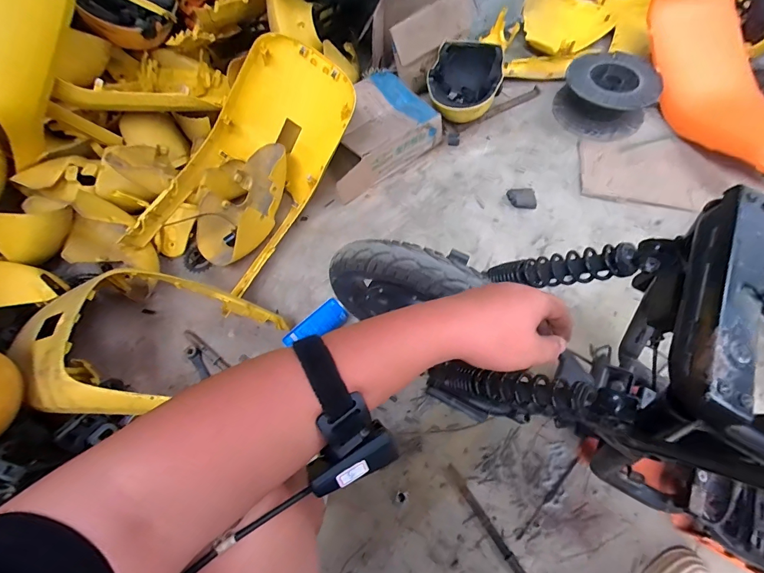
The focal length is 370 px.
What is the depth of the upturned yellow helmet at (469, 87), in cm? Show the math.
Edges: (464, 41), (464, 123)
True size ≈ 24.9 cm
Size in the image = 123 - 41 = 82 px
Depth = focal length · true size / size in the image = 370 · 24.9 / 82 = 112.4 cm
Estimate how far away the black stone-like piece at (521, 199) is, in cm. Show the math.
Edges: (507, 198), (536, 198)
True size ≈ 8.1 cm
Size in the image = 536 - 507 = 29 px
Depth = focal length · true size / size in the image = 370 · 8.1 / 29 = 103.3 cm
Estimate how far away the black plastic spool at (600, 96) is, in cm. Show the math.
Edges: (553, 98), (659, 98)
True size ≈ 31.4 cm
Size in the image = 659 - 553 = 106 px
Depth = focal length · true size / size in the image = 370 · 31.4 / 106 = 109.6 cm
